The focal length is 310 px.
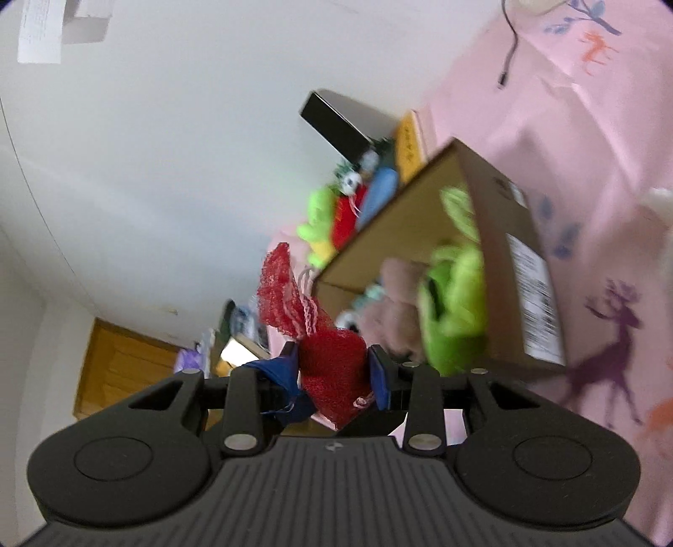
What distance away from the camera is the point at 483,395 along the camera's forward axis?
0.235ft

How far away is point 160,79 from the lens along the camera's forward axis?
1.654ft

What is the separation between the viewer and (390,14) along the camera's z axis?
39.1cm

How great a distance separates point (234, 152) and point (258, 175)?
92 millimetres

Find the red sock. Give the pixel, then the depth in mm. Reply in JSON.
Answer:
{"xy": [323, 358], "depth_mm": 131}

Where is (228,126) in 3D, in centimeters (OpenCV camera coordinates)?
(-24.2, -33.4, 62.5)

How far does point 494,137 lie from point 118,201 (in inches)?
42.29

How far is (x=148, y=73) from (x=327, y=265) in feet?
1.900

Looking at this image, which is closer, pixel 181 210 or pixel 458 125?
pixel 458 125

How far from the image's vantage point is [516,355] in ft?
0.536

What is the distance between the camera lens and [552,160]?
9.87 inches

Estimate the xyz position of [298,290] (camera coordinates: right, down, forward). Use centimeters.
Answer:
(-1.7, 0.8, 14.5)

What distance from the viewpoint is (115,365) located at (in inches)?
79.17

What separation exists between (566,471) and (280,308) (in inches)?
4.99

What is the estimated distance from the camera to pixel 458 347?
0.692 feet

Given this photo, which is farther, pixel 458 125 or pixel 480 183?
pixel 458 125

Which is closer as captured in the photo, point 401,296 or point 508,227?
point 508,227

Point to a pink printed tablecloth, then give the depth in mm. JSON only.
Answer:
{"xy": [589, 168], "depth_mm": 206}

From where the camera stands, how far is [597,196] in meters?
0.195
